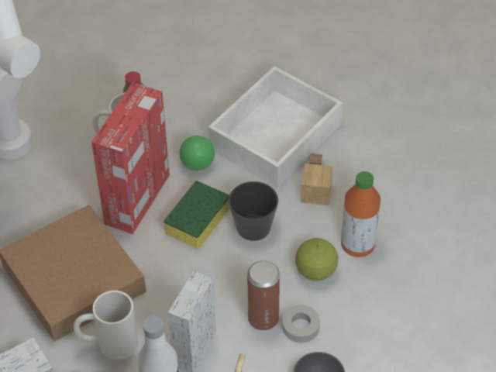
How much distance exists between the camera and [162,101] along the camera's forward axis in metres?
2.094

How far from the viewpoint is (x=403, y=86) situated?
2.398 meters

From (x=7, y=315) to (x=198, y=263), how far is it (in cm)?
34.2

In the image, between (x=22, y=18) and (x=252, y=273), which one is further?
(x=22, y=18)

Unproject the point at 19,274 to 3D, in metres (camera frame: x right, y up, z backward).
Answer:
(-0.390, -0.151, -2.044)

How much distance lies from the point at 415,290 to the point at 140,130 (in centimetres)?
54.9

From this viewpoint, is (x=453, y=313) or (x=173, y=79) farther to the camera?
(x=173, y=79)

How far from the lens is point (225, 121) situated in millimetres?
2276

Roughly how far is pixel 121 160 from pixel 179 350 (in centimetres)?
33.3

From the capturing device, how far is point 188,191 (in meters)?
2.174

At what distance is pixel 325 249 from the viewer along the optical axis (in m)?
2.051

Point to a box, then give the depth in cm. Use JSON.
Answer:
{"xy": [132, 157], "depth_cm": 204.0}

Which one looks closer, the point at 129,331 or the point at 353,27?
the point at 129,331

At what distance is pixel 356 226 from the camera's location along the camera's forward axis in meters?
2.059

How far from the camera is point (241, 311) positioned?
6.726 feet

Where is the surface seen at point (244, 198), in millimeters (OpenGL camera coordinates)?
(-6, -22, -2154)

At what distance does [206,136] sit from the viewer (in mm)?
2315

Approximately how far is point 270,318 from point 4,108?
0.636 metres
